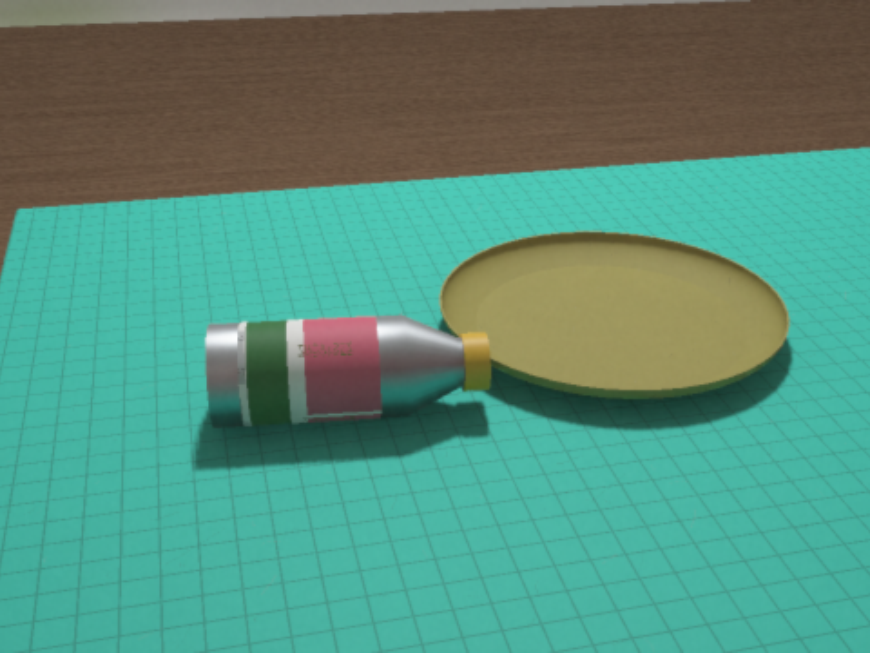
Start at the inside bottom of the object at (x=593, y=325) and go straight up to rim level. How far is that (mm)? 15 millimeters
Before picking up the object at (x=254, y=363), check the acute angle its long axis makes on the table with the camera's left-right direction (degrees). 6°
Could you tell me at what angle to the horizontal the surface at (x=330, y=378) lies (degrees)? 69°
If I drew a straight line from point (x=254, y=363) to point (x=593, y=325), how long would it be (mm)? 219 millimeters
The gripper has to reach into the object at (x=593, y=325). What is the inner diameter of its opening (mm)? 203 millimeters
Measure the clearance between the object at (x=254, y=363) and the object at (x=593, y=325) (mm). 6 millimeters
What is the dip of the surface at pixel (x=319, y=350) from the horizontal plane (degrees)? 38°
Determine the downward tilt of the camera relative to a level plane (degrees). 28°
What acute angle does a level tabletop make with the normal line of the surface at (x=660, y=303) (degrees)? 90°
